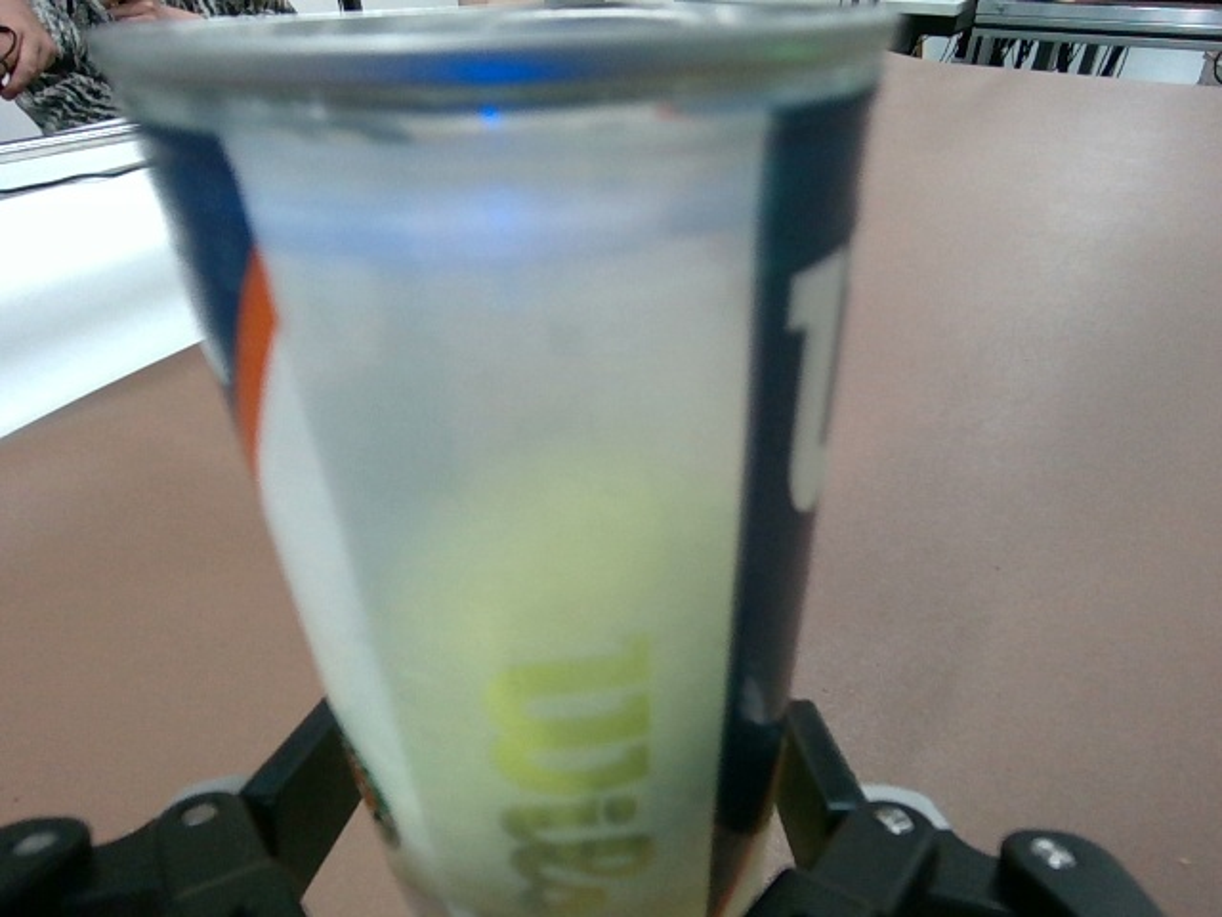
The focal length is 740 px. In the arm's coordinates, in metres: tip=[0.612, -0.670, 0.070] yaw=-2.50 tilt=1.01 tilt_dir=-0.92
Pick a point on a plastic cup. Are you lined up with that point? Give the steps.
Plastic cup: pixel (547, 595)
Where the gripper would land, going straight down: (588, 887)
Offset right in the picture ≈ 0.004 m
Offset up in the picture ≈ -0.034 m (as if seen from straight overhead; perspective puts the point's pixel above the landing spot)
Picture right, in the arm's axes = (cos(yaw), sin(yaw)) = (cos(-2.50), sin(-2.50)) = (-0.801, -0.598)
Picture up, in the arm's axes = (-sin(yaw), cos(yaw)) = (0.598, -0.801)
Move = offset right * picture right + offset up * picture up = 0.004 * (-0.801, -0.598) + (-0.034) * (0.598, -0.801) = (-0.024, 0.025) m
Target = tip + move = (0.612, -0.670) + (-0.024, 0.025) = (0.588, -0.645) m
Length of the move = sqrt((-0.024)^2 + 0.025^2) = 0.035 m
Lined up (within 0.02 m)? 0.035 >= 0.02, so no
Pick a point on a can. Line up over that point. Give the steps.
Can: pixel (535, 478)
Where the gripper would land, going straight down: (588, 887)
Offset right in the picture ≈ 0.005 m (as if seen from straight overhead; perspective puts the point's pixel left of the landing spot)
Offset up in the picture ≈ -0.032 m (as if seen from straight overhead; perspective puts the point's pixel above the landing spot)
Picture right, in the arm's axes = (cos(yaw), sin(yaw)) = (cos(-2.50), sin(-2.50)) = (-0.801, -0.598)
Picture up, in the arm's axes = (-sin(yaw), cos(yaw)) = (0.598, -0.801)
Move = offset right * picture right + offset up * picture up = 0.005 * (-0.801, -0.598) + (-0.032) * (0.598, -0.801) = (-0.023, 0.023) m
Target = tip + move = (0.612, -0.670) + (-0.023, 0.023) = (0.589, -0.647) m
Length of the move = sqrt((-0.023)^2 + 0.023^2) = 0.033 m
Already lined up (within 0.02 m)? 0.033 >= 0.02, so no
